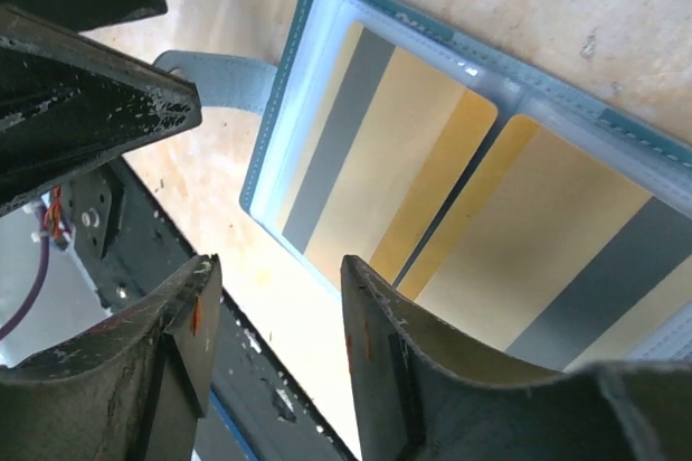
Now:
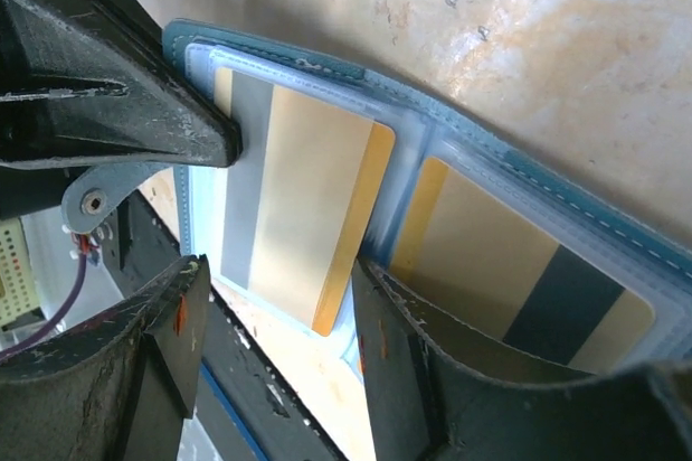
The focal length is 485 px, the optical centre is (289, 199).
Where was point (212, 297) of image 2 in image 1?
[223, 298]
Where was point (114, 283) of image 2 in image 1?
[86, 272]
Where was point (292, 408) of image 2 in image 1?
[304, 415]
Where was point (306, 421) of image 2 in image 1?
[319, 427]
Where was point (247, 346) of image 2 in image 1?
[258, 350]
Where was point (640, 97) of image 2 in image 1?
out of view
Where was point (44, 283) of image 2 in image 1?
out of view
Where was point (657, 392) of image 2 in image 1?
on the gripper
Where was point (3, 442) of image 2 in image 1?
on the gripper
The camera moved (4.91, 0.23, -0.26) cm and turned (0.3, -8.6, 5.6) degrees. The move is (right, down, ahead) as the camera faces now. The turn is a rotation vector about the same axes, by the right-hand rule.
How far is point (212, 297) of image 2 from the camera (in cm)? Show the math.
Same point in image 1: (223, 298)
Lens distortion: small
Corrected for the turn = (223, 298) rotated by (-0.3, 8.6, -5.6) degrees = (306, 302)
Disparity in x = 306 - 212 = 94 px
Pixels from centre = 306 - 289 = 17 px
Depth = (focal length · move right - pixels from centre · move ahead) / disparity = (485 · 4.91 - 17 · (-0.26)) / 94 = (2381.35 - (-4.42)) / 94 = 2385.77 / 94 = 25.4 cm
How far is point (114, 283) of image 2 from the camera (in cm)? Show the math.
Same point in image 1: (86, 272)
Lens distortion: small
Corrected for the turn = (86, 272) rotated by (-0.3, 8.6, -5.6) degrees = (174, 286)
Disparity in x = 174 - 114 = 60 px
Pixels from centre = 174 - 289 = -115 px
Depth = (focal length · move right - pixels from centre · move ahead) / disparity = (485 · 4.91 - (-115) · (-0.26)) / 60 = (2381.35 - 29.9) / 60 = 2351.45 / 60 = 39.2 cm
